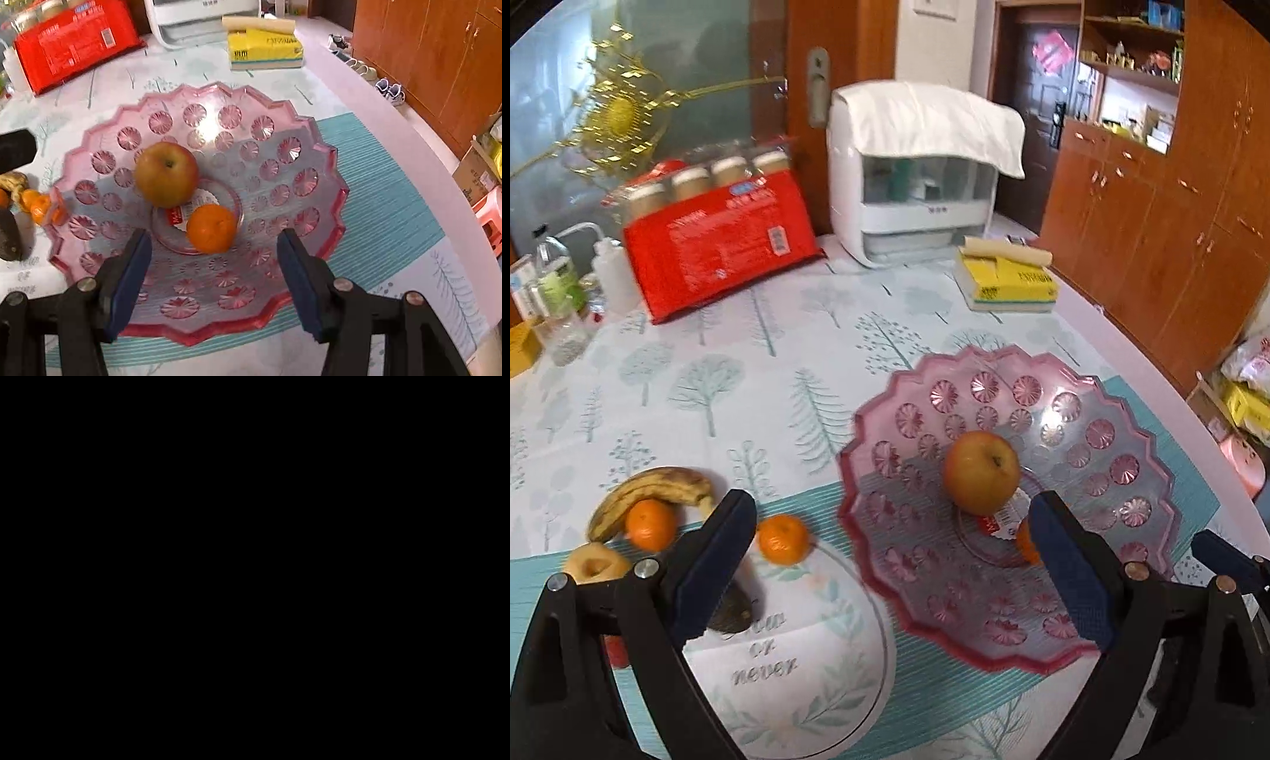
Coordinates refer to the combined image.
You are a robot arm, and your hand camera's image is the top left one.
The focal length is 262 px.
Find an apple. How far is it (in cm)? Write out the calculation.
Location: (166, 174)
Endpoints: (148, 146), (186, 202)
Size in the image = sqrt((186 - 148)**2 + (202 - 146)**2) = 68 px
Real size ~ 6.7 cm
Depth = focal length * real size / size in the image = 262 * 6.7 / 68 = 25.8 cm
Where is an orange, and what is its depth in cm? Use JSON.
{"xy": [212, 227], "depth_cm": 21.7}
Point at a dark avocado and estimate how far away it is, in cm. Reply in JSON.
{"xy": [0, 234], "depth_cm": 22.1}
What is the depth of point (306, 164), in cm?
23.8
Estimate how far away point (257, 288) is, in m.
0.174
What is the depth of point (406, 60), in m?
1.345
